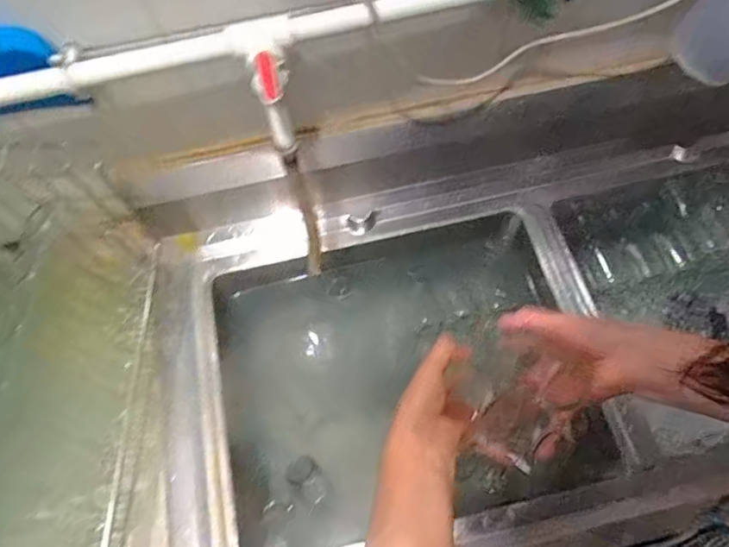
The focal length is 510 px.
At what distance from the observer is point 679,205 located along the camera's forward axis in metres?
0.851

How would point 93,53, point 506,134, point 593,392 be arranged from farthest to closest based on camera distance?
point 506,134 > point 93,53 > point 593,392

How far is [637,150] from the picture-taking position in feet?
2.747

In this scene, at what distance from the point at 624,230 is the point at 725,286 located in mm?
223

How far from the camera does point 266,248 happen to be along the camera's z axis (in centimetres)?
80.4

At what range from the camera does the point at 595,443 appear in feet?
2.168

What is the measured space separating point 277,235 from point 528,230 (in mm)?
392

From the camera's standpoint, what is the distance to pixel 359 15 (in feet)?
1.720

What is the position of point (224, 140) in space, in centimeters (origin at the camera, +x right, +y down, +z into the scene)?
(-19.1, -18.2, 69.7)

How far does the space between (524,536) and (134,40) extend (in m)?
0.725

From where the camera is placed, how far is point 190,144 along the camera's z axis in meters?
0.692

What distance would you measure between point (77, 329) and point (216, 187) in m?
0.270

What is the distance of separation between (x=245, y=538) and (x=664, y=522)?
1.745ft

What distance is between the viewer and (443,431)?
443 millimetres

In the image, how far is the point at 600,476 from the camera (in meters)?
0.650

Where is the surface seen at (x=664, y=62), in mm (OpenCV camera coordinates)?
(406, -285, 691)

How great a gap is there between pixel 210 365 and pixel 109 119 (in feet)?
1.138

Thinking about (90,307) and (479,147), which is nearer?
(90,307)

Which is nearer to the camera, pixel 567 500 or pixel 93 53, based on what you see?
pixel 93 53

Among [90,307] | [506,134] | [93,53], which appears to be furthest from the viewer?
[506,134]

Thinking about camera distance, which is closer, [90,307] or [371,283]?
[90,307]

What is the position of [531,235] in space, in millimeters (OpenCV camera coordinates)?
(257, -59, 788)

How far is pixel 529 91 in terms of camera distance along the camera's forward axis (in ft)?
2.389
